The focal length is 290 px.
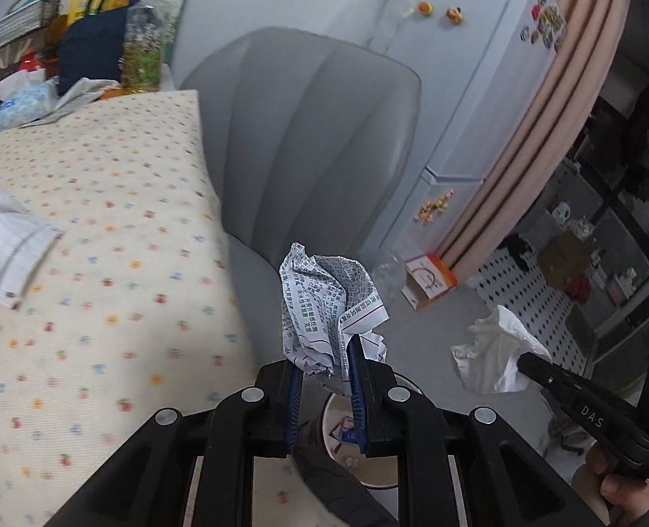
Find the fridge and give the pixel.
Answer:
(476,89)

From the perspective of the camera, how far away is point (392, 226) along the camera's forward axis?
1060 mm

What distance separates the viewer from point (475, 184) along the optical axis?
106.0cm

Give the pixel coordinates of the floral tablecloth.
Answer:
(91, 233)

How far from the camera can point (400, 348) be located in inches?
42.42

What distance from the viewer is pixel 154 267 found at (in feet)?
0.578

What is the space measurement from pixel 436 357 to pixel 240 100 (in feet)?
3.763

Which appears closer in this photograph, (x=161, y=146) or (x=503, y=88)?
(x=161, y=146)

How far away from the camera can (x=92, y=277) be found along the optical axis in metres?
0.152

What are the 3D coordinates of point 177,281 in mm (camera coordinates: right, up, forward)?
(-101, -12, 176)

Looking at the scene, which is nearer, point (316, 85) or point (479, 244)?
point (316, 85)

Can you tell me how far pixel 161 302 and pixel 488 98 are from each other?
0.933 m

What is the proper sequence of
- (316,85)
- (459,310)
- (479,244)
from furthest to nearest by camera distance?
1. (459,310)
2. (479,244)
3. (316,85)

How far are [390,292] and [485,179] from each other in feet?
2.259

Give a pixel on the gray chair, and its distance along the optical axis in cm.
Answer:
(304,126), 45.7 cm

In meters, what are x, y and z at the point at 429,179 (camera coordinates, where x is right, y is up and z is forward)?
(0.347, 0.282, 0.872)

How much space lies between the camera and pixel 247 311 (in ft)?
1.664

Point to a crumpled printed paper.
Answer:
(330, 311)

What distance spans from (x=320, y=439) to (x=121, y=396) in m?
0.392

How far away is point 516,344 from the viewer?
0.611 ft

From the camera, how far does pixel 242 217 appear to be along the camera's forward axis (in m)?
0.594
